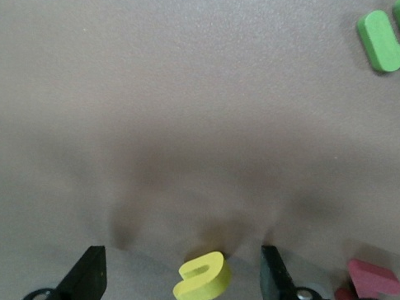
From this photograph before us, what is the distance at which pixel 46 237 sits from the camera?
0.529 feet

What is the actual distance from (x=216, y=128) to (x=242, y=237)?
0.172ft

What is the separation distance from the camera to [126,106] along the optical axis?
14.0 cm

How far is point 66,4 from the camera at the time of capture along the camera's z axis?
0.132m

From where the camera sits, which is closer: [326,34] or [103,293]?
[326,34]

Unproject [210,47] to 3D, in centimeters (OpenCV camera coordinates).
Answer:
(0.4, -4.2, 13.0)

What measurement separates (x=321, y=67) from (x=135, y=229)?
0.362 feet

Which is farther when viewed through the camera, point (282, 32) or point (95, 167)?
point (95, 167)

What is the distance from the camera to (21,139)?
150 mm

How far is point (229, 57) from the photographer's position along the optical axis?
0.130m

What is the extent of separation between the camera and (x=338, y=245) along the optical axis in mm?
145

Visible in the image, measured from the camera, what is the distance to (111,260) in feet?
0.525

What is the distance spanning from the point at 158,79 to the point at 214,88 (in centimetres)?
2.4

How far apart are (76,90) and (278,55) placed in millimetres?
89

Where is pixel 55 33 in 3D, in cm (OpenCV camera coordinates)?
(-6.2, -5.0, 13.6)

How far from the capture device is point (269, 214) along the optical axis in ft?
0.476

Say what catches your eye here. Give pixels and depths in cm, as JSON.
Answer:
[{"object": "small yellow blocky letter", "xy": [202, 279], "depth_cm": 13.6}, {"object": "dark red letter", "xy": [371, 279], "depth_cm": 13.9}]
